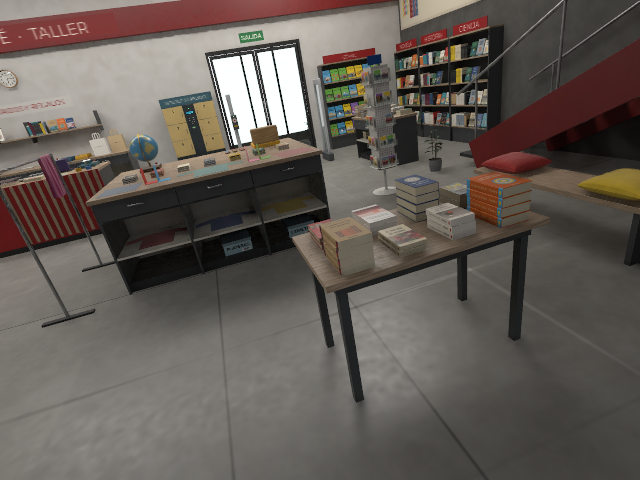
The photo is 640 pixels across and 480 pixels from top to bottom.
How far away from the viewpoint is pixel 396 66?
8211 mm

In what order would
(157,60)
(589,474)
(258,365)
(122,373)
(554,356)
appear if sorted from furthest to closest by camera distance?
(157,60) → (122,373) → (258,365) → (554,356) → (589,474)

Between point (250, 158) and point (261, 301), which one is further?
point (250, 158)

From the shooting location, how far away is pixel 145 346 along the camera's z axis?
2.46m

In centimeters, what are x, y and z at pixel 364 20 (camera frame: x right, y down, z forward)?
(98.5, -486.1, 786.0)

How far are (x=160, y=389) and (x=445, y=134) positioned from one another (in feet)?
22.59

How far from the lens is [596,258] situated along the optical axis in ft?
8.31

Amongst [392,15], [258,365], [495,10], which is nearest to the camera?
[258,365]

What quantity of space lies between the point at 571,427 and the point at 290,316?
163.9 centimetres

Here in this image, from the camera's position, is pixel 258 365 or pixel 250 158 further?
pixel 250 158

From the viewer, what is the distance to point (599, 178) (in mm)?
2474

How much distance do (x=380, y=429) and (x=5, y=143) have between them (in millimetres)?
8493

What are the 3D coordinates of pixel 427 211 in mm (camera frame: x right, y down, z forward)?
(516, -137, 1704)

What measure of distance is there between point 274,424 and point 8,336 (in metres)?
2.61

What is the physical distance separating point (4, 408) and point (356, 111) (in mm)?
6153

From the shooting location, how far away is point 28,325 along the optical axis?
3.01m

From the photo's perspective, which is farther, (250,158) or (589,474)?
(250,158)

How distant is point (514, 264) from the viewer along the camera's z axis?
1785 millimetres

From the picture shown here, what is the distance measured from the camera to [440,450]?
146.4 centimetres

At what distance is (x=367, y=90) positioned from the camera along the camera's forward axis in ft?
13.98

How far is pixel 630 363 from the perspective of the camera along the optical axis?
1694mm

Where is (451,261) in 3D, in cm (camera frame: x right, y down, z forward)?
(104.7, 17.1, 282.6)

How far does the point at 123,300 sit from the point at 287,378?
1965 mm
